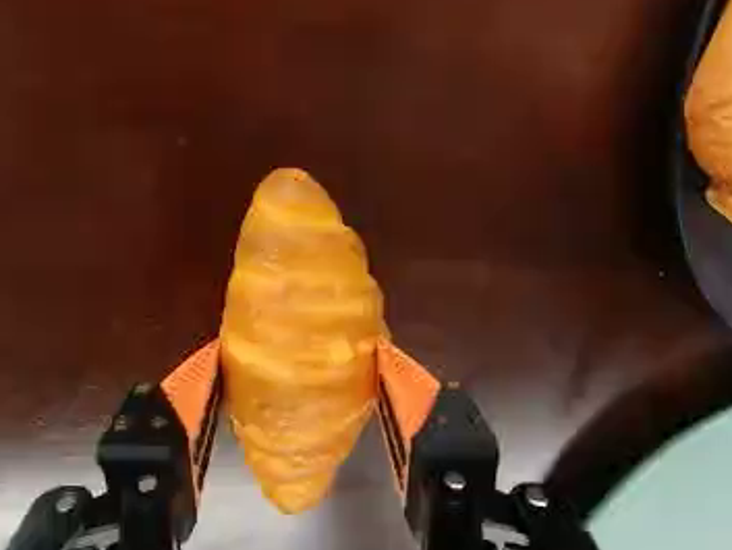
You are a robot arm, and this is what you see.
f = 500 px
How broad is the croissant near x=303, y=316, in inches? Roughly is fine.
2
